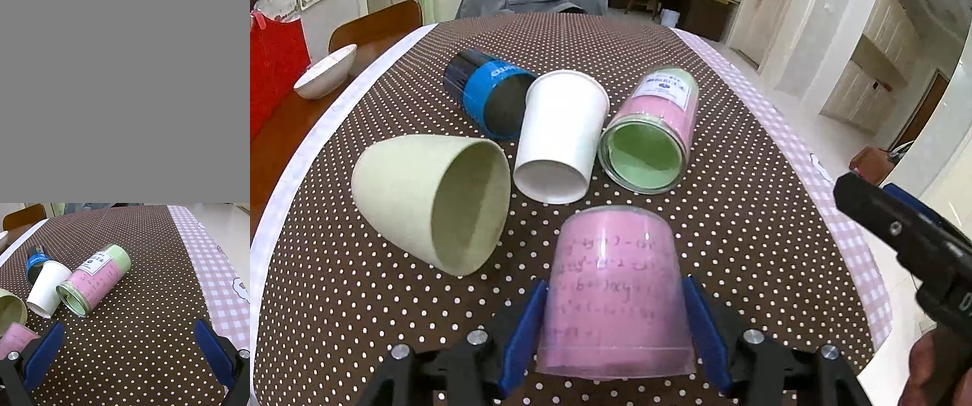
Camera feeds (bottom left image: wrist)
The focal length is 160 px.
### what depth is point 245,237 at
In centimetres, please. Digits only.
168.5

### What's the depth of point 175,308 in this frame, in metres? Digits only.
0.254

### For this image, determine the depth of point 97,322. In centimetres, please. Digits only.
25.7

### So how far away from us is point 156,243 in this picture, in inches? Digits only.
15.4

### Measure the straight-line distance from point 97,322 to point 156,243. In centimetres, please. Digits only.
26.1

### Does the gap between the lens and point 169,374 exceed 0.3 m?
no

